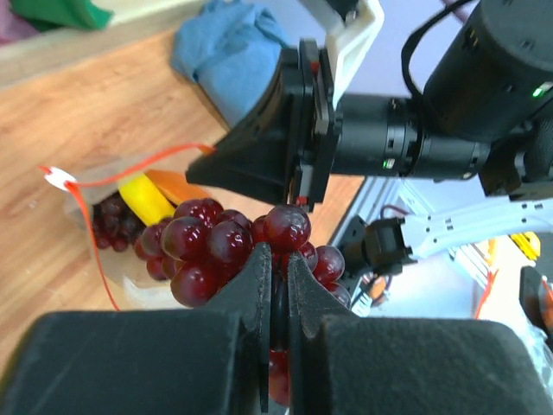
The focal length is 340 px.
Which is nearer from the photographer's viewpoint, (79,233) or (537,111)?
(537,111)

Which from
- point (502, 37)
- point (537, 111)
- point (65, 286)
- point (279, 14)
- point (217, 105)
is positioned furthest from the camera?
point (279, 14)

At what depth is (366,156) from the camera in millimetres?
213

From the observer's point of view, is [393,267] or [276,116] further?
[393,267]

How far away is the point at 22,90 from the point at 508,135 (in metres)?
0.54

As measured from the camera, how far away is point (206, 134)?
1.848ft

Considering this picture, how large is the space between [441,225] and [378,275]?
129 mm

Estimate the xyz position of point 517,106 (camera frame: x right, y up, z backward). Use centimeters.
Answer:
(11.5, 5.1, -16.3)

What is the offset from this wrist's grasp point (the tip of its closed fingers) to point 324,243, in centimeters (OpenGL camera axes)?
(7.9, -4.2, -47.5)

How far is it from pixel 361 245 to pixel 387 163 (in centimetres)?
36.8

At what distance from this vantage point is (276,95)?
0.650 ft

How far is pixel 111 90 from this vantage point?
19.57 inches

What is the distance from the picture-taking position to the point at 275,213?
0.14 meters

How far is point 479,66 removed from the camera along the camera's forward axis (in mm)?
155

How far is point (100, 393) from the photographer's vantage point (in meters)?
0.03

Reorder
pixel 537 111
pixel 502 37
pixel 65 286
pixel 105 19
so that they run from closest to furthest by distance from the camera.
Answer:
pixel 502 37
pixel 537 111
pixel 65 286
pixel 105 19

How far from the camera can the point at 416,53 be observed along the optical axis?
620mm

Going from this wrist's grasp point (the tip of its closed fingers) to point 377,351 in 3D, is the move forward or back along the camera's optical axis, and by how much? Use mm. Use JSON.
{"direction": "back", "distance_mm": 117}

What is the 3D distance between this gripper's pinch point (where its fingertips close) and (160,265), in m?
0.07

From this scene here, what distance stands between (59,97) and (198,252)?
437 millimetres

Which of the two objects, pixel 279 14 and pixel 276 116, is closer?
pixel 276 116

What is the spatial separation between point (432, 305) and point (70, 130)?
2.418 feet

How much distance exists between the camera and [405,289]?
2.281 feet

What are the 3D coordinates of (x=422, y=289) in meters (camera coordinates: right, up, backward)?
(0.302, -0.169, -0.723)

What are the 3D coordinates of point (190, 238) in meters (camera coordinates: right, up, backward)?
(-0.040, -0.012, -0.147)

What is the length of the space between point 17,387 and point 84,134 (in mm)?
503

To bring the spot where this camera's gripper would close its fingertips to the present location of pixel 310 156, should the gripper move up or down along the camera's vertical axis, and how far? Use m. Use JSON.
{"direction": "up", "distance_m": 0.053}
